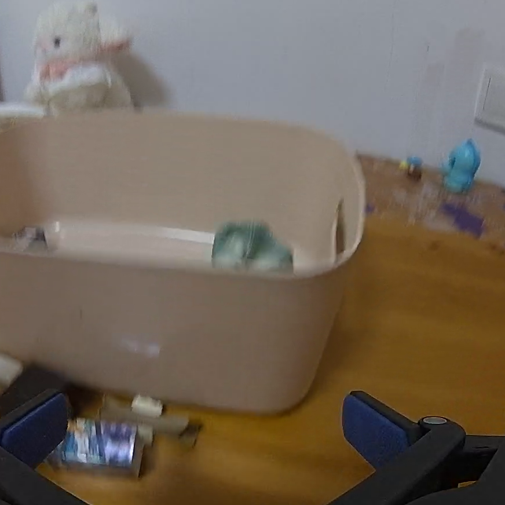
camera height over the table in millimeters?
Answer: 218
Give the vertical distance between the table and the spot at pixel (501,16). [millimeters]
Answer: 255
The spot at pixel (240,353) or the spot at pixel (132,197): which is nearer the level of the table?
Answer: spot at pixel (132,197)
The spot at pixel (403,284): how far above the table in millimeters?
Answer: 0
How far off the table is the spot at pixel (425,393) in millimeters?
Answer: 0
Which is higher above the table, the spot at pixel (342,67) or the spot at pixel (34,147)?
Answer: spot at pixel (342,67)
